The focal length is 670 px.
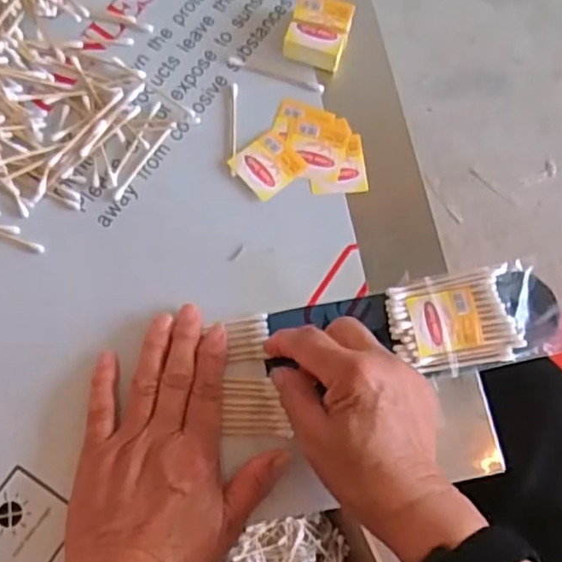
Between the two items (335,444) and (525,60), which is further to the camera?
(525,60)

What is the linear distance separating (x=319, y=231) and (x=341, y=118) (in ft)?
0.288

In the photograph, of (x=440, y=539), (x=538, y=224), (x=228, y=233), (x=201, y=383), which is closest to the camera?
(x=440, y=539)

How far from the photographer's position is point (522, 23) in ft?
3.452

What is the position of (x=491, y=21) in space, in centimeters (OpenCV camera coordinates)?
(33.0, -40.6, 104.8)

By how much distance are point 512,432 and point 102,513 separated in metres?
0.251

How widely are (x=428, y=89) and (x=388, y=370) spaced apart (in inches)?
29.25

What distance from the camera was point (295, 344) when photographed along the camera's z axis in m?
0.381

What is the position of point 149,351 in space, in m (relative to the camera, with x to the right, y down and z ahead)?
(-0.079, 0.042, 0.402)

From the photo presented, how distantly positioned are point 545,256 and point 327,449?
700 millimetres

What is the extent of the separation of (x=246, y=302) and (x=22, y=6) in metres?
0.264

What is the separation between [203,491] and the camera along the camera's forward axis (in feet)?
1.197

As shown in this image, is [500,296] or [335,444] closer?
[335,444]

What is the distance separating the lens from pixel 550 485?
0.412 metres

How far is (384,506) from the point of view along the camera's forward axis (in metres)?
0.333

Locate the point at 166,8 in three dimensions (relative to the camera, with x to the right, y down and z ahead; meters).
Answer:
(-0.084, -0.201, 0.493)

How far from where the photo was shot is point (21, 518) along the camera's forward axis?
385 mm

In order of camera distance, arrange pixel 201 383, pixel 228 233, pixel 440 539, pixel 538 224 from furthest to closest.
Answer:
pixel 538 224
pixel 228 233
pixel 201 383
pixel 440 539

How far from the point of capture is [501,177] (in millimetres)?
975

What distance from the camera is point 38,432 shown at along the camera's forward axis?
402 mm

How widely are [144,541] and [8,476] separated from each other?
0.099 m

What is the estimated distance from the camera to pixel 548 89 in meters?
1.027

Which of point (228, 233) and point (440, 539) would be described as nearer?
point (440, 539)
